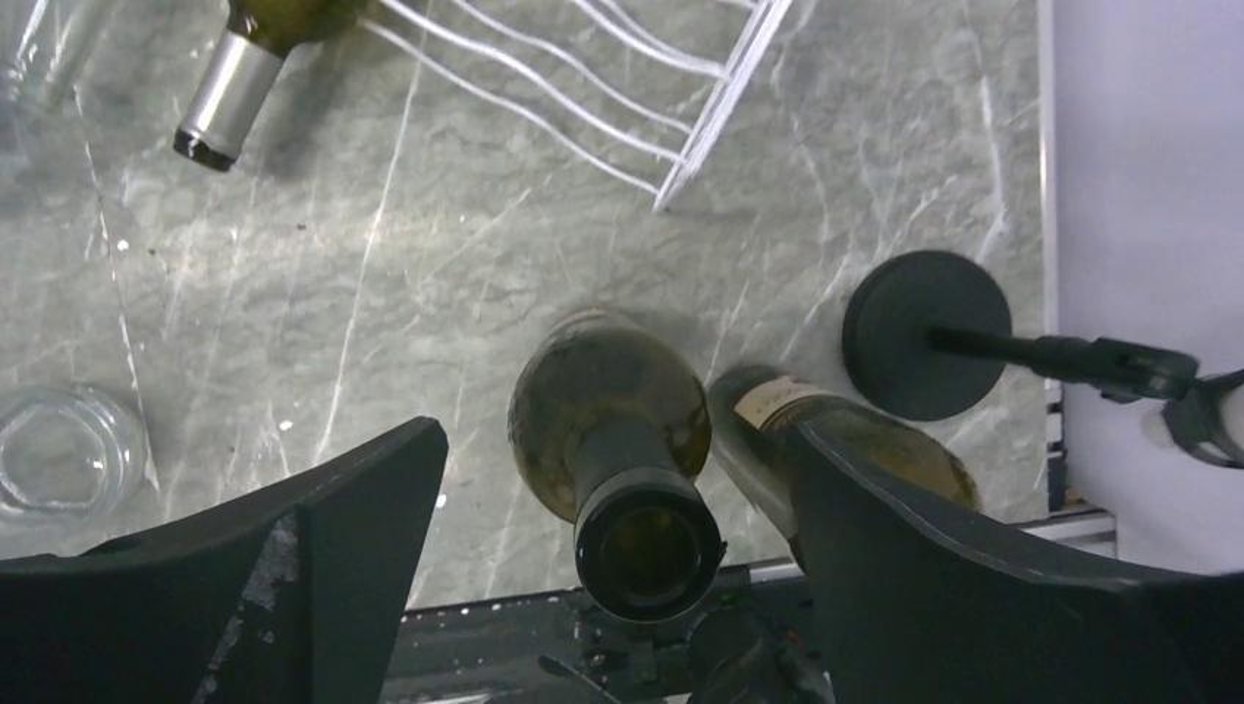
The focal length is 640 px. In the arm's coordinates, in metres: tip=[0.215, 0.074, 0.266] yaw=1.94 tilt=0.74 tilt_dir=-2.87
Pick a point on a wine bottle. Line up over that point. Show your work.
Wine bottle: at (762, 399)
Where the gripper would land: (600, 377)
Gap right in the image ~ 0.086 m
Gap up in the image ~ -0.032 m
Image right, in the arm's axes = (cos(yaw), sin(yaw)) = (cos(1.94), sin(1.94)) = (-0.361, 0.933)
Image up, in the arm's axes = (-sin(yaw), cos(yaw)) = (-0.933, -0.361)
Move = gap right * image right + gap up * image up = 0.086 * (-0.361, 0.933) + (-0.032) * (-0.933, -0.361) = (-0.001, 0.092) m
Target = tip + move = (0.215, 0.074) + (-0.001, 0.092) = (0.214, 0.166) m
Length of the move = sqrt((-0.001)**2 + 0.092**2) = 0.092 m
Lined up before the move (within 0.02 m)? 0.092 >= 0.02, so no
